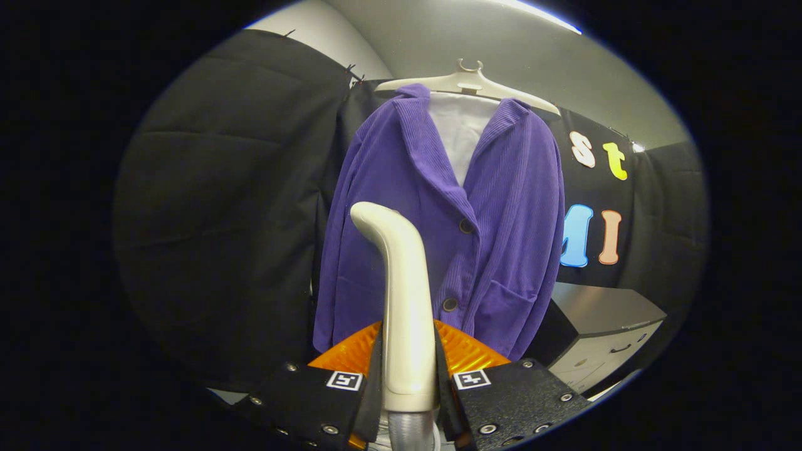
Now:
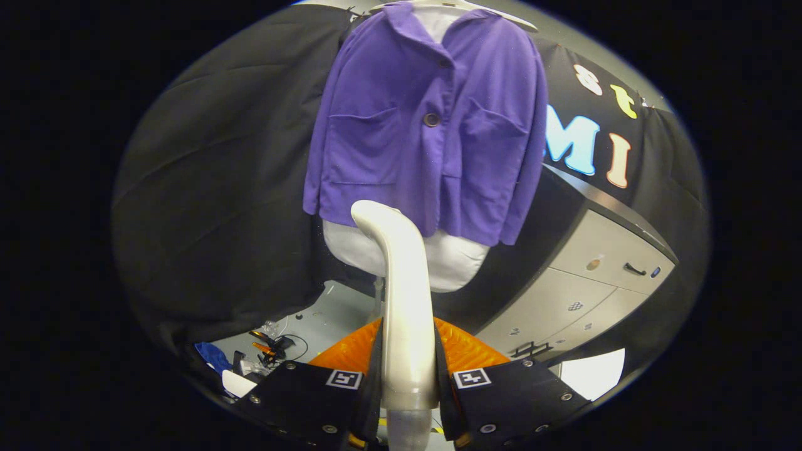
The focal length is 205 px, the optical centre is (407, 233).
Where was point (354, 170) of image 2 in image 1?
hidden
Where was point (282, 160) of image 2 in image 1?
[279, 261]
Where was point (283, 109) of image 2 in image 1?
[280, 205]
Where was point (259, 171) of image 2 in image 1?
[255, 270]
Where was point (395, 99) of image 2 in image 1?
hidden
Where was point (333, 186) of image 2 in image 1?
hidden
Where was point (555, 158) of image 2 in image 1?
hidden
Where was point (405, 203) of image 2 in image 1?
hidden
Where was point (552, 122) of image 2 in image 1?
hidden
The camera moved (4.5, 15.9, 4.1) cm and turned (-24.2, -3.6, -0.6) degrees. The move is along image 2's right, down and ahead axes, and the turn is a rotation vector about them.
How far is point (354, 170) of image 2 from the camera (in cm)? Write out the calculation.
Match in image 1: hidden, so can't triangulate
Depth ≈ 30.6 cm
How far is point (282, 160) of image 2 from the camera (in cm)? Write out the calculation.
Match in image 1: (279, 261)
Lens distortion: too large to triangulate
Depth ≈ 67.2 cm
